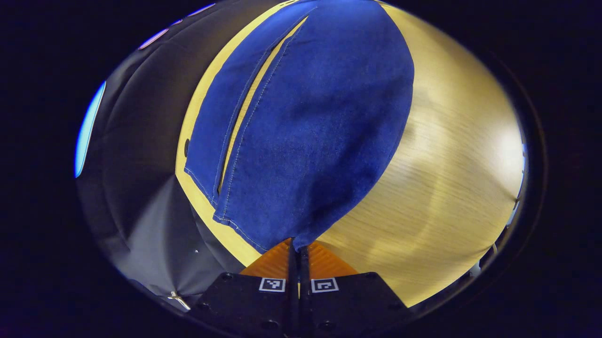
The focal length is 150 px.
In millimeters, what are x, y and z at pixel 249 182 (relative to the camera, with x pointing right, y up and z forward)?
(-60, -15, 173)

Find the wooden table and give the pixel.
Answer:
[447, 165]

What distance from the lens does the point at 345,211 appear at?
0.116 meters

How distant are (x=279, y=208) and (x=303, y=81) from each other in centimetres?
15.2

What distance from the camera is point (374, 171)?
0.340 feet

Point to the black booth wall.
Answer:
(141, 140)

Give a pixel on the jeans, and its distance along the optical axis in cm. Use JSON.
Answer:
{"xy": [306, 118], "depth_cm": 13.0}

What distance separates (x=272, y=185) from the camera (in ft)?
0.508

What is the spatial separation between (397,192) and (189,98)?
70.2 cm

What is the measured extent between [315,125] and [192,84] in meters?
0.612

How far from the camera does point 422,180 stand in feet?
0.287

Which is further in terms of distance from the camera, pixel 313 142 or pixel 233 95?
pixel 233 95

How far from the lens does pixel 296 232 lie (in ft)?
0.443

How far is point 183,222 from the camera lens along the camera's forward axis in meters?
0.446

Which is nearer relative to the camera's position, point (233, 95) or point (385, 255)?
point (385, 255)

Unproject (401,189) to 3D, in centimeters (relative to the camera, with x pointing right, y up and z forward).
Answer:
(7.9, -1.6, 9.7)

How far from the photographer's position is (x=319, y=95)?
12.1 cm

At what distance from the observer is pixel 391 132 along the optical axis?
0.310ft

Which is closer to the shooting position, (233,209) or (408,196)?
(408,196)

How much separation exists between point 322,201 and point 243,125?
5.73 inches
